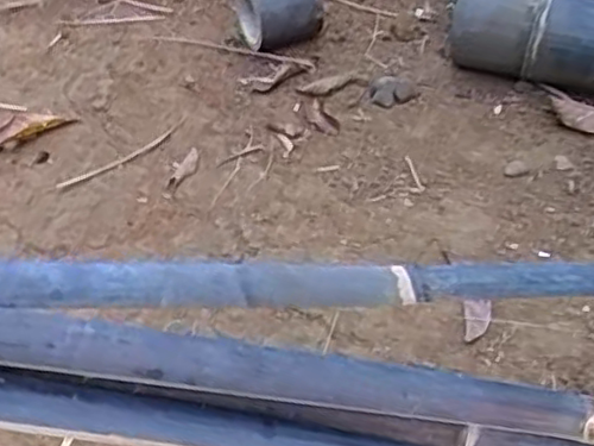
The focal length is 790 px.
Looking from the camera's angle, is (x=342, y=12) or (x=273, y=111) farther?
(x=342, y=12)

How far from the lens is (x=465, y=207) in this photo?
81.3 cm

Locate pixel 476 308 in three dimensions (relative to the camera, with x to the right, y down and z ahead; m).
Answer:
(0.163, 0.077, 0.703)

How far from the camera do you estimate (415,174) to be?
0.862 metres

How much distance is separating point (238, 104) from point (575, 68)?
403mm

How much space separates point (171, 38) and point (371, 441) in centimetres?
77.0

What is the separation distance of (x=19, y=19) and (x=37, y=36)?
5.5 centimetres

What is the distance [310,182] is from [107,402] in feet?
1.655

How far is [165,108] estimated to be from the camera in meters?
0.965

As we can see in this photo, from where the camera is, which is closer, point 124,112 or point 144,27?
point 124,112

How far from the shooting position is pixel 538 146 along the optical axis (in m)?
0.872

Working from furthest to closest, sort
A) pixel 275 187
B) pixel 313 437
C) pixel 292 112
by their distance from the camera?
1. pixel 292 112
2. pixel 275 187
3. pixel 313 437

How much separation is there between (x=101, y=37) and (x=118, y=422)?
0.796 m

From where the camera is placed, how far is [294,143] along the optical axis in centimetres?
92.2

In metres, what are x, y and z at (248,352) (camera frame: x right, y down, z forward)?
(-0.025, 0.068, 0.415)

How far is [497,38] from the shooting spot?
949mm

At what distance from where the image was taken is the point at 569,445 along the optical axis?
46.4 centimetres

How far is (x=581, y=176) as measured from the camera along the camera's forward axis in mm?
830

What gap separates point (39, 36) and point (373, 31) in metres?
0.443

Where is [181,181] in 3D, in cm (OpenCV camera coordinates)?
(-12.6, -4.5, 86.7)

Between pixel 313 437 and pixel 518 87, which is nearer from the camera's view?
pixel 313 437

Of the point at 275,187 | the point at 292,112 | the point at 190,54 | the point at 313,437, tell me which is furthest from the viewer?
the point at 190,54

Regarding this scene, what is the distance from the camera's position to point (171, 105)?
97.1 cm
